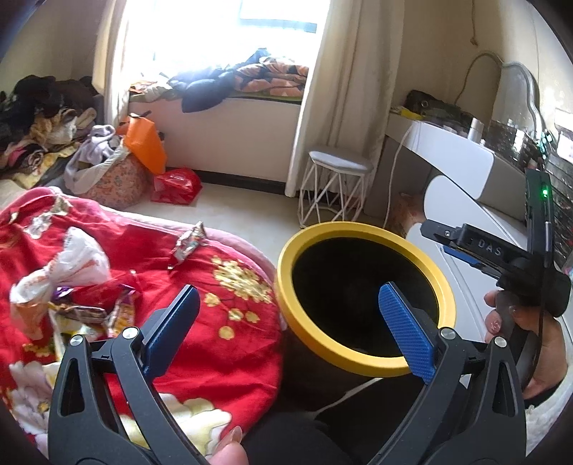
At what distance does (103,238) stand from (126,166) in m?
1.171

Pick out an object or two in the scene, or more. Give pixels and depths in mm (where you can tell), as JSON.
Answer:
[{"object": "white wire stool", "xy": [335, 186]}, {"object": "white plastic bag", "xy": [77, 263]}, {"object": "red bag", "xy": [176, 184], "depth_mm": 1303}, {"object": "red flowered blanket", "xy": [214, 322], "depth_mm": 218}, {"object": "shiny wrapper", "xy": [188, 243], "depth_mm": 291}, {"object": "orange bag", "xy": [144, 142], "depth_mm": 1138}]

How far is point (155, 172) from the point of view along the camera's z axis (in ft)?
4.323

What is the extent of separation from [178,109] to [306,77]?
0.912m

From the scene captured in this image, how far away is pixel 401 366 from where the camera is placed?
16.9cm

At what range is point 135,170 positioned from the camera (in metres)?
1.171

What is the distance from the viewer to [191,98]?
119.1 cm

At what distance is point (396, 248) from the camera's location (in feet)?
1.212

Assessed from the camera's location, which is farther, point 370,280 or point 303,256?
point 370,280

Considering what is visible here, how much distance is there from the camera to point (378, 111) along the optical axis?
1.099 m

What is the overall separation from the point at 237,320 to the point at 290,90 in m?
1.334

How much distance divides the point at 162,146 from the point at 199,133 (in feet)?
0.934

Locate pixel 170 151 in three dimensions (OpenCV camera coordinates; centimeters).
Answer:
(-88.8, -59.0, 145.6)

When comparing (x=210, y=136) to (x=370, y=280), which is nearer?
(x=370, y=280)

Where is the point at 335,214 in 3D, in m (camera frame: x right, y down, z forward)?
(0.334, -0.096, 1.466)

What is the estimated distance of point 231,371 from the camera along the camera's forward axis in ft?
0.606

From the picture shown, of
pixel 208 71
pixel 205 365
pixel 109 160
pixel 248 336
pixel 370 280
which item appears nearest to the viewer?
pixel 205 365

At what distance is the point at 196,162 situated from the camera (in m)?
1.509
